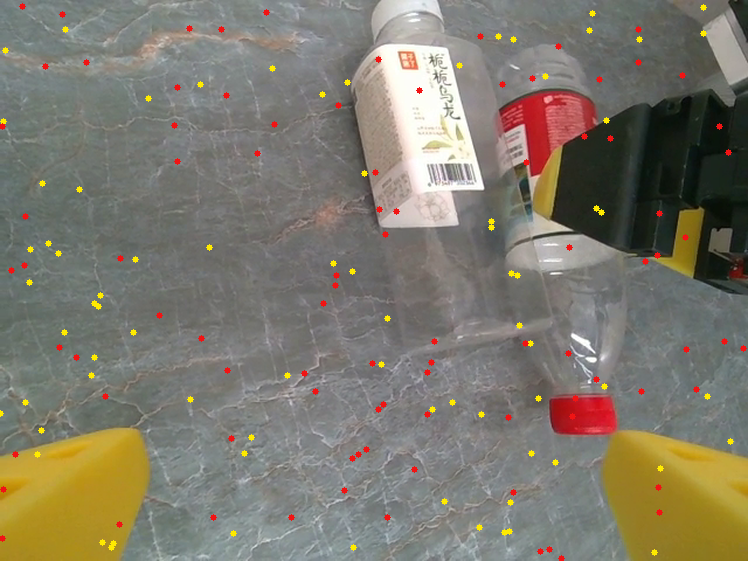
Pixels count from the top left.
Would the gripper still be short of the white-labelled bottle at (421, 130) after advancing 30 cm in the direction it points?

No.

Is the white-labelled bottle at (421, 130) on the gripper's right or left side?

Hmm, right.

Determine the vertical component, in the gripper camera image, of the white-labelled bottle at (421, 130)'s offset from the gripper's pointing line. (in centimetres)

Move 4 cm up.

